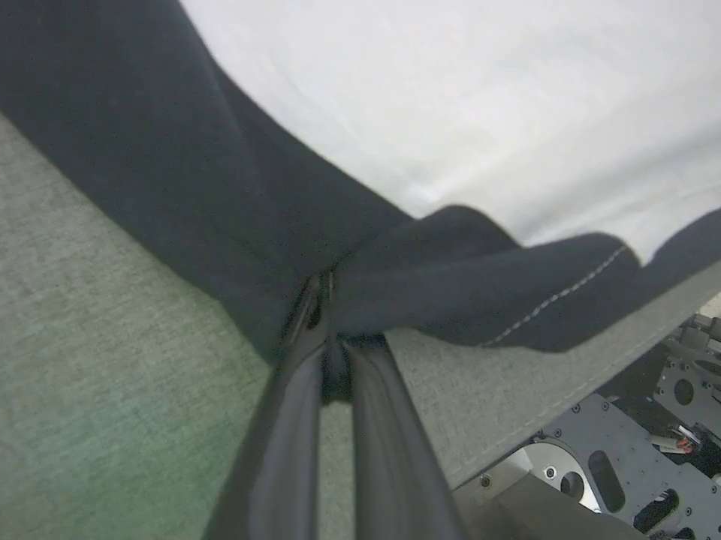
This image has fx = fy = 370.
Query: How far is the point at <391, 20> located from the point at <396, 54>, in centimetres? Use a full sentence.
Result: The distance from the point at <391, 20> to the point at <396, 54> is 1 cm.
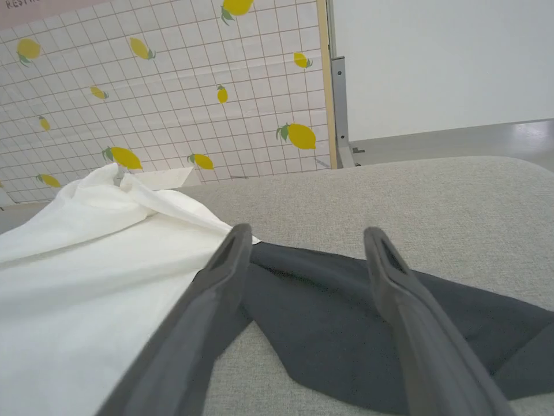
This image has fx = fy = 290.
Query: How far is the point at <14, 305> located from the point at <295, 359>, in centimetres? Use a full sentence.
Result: The distance from the point at <14, 305> to the point at <295, 359> is 25 cm.
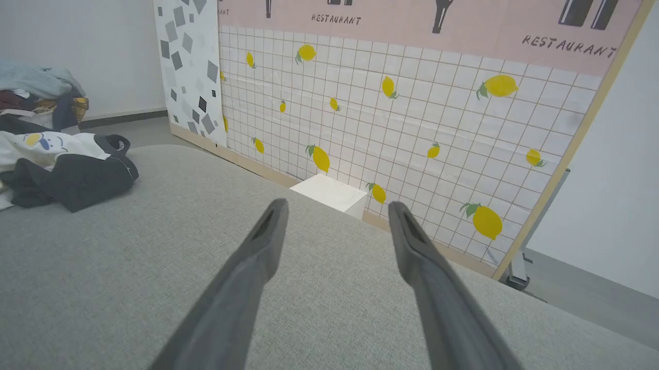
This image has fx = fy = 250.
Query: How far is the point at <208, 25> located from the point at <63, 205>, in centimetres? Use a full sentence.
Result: The distance from the point at <208, 25> to the point at <63, 205> is 104 cm.
